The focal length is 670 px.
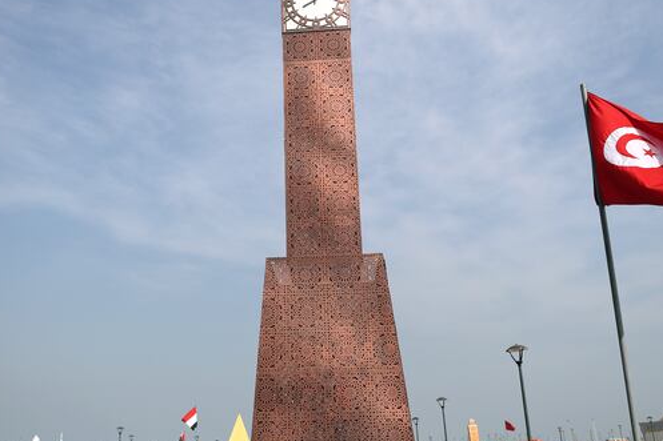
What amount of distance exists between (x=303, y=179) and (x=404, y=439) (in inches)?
212

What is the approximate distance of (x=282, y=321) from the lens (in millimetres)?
12610

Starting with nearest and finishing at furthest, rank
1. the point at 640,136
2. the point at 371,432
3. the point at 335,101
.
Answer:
the point at 640,136 → the point at 371,432 → the point at 335,101

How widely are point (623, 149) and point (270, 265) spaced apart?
6576mm

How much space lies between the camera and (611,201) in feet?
32.0

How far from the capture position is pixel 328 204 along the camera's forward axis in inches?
529

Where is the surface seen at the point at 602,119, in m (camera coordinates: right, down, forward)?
(3.95, -1.48, 10.07)

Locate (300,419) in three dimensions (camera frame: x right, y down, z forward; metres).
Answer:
(-0.57, 3.61, 12.02)

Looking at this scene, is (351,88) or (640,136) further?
(351,88)

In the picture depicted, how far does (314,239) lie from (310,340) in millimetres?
2040

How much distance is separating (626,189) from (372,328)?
5046 millimetres

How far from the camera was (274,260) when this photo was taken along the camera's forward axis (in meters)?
13.1

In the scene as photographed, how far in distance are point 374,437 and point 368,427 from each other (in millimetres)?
204

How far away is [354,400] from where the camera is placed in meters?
12.1

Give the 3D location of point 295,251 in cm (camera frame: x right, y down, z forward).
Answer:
(-73, 61, 1321)

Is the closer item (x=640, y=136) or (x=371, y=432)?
(x=640, y=136)

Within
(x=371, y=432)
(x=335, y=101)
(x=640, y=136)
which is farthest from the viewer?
(x=335, y=101)

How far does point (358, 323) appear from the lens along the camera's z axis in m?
12.6

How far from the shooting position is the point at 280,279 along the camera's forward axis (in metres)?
12.9

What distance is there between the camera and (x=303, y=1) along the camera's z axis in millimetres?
14999

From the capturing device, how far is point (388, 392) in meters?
12.1

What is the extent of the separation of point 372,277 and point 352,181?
2.05 meters
